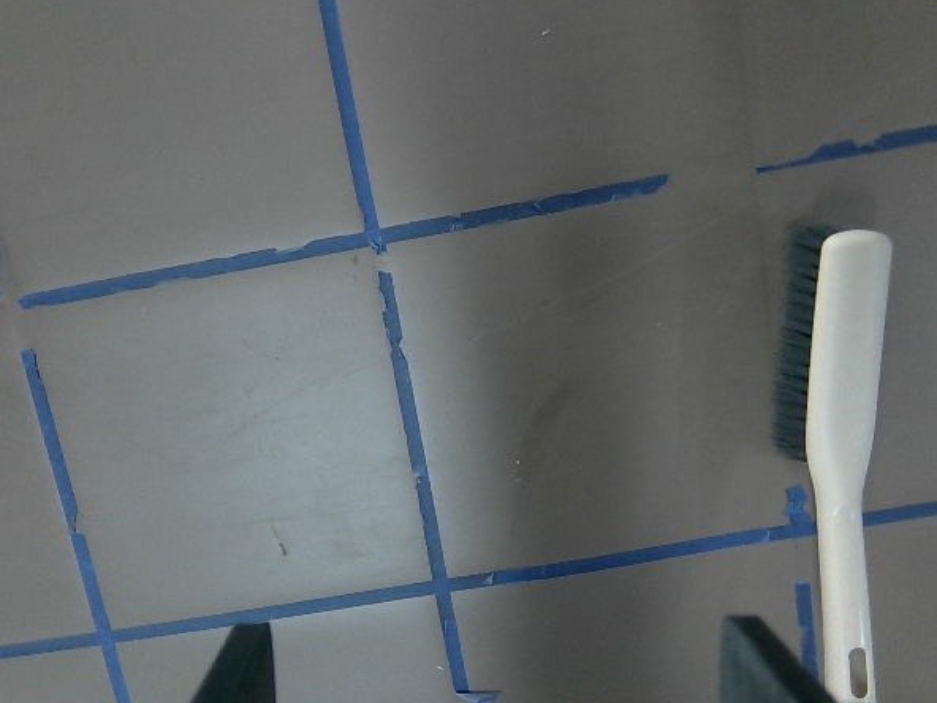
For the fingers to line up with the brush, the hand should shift 20.9cm right.
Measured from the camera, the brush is 40.7cm away.
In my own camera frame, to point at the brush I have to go up.
